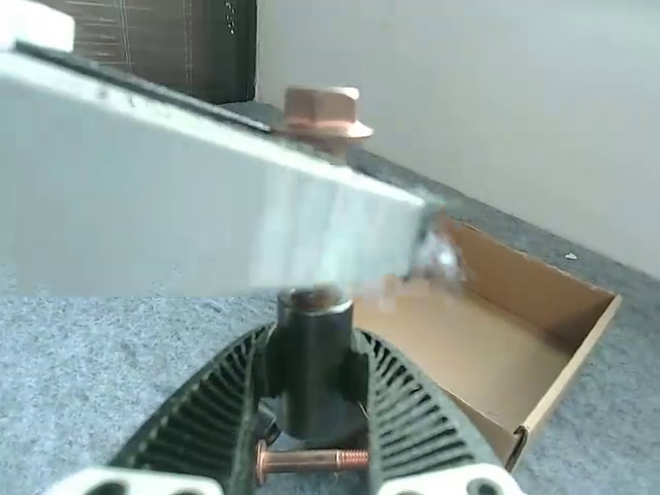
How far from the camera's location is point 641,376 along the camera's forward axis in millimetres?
312

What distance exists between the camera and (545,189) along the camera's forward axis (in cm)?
46.9

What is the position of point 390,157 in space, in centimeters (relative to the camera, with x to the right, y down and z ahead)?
(6.2, -11.6, 59.7)

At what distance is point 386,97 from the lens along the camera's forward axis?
57.3cm

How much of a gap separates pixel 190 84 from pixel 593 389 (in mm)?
648

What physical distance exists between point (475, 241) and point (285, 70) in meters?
0.462

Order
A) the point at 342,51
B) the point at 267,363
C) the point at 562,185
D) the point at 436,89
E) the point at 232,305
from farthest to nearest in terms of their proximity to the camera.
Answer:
the point at 342,51
the point at 436,89
the point at 562,185
the point at 232,305
the point at 267,363

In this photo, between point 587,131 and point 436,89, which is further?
point 436,89

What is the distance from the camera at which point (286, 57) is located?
2.221 ft

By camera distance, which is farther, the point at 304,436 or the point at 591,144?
the point at 591,144

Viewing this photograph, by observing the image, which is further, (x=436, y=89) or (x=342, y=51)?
(x=342, y=51)

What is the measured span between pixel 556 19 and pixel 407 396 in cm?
43.3

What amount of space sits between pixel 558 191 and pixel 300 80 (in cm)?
39.1

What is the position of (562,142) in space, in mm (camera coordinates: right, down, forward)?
(210, -100, 444)

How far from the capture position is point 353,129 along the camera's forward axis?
0.093 m

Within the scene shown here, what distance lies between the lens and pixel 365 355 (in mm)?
113

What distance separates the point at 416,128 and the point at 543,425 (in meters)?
0.386

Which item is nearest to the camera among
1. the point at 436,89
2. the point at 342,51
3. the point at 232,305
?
the point at 232,305

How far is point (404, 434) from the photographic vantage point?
3.40 inches

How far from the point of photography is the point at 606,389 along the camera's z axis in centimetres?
29.9

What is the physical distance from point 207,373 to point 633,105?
16.89 inches

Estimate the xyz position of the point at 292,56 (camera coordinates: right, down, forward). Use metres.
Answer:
(-0.071, -0.274, 0.667)

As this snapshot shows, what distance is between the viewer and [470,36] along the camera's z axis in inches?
18.70
